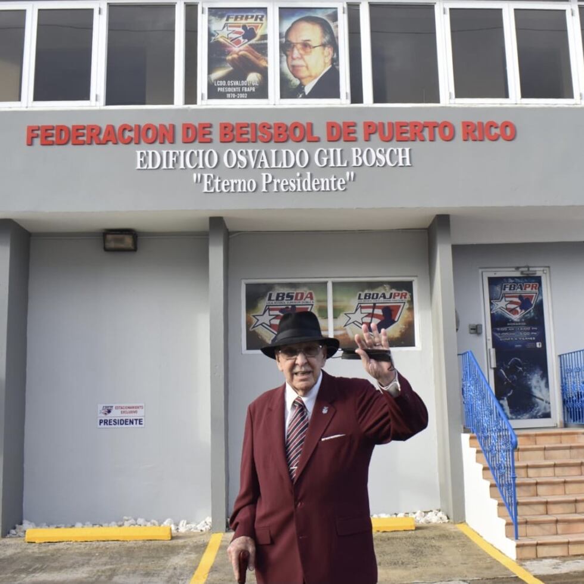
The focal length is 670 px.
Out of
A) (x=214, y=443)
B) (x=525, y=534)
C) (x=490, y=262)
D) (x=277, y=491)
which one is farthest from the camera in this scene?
(x=490, y=262)

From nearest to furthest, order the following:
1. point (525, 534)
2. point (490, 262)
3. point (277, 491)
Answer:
1. point (277, 491)
2. point (525, 534)
3. point (490, 262)

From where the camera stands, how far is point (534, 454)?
24.7ft

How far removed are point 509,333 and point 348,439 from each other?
6736mm

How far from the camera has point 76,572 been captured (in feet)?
20.3

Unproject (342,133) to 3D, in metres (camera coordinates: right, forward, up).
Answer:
(0.58, 7.79, 1.84)

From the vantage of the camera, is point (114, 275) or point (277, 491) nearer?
point (277, 491)

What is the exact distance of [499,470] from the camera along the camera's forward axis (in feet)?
21.8

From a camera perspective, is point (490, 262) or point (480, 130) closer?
point (480, 130)

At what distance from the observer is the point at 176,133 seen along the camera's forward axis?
774 cm

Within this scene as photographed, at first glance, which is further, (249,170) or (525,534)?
(249,170)

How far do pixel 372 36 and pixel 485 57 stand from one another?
141cm

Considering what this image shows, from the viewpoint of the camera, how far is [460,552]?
255 inches

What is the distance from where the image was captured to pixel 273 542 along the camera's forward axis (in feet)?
9.81

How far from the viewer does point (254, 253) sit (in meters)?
8.59

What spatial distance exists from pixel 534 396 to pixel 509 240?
2.12m

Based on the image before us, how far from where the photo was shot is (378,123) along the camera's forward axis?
308 inches

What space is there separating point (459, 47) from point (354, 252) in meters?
2.79

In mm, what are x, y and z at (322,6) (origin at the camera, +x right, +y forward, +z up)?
(365, 8156, 3462)

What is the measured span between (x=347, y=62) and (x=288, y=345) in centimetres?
578

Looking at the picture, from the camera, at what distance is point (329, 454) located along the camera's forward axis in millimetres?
2943

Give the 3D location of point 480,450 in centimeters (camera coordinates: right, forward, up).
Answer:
(207, 737, -174)

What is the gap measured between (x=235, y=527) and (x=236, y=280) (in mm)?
5544
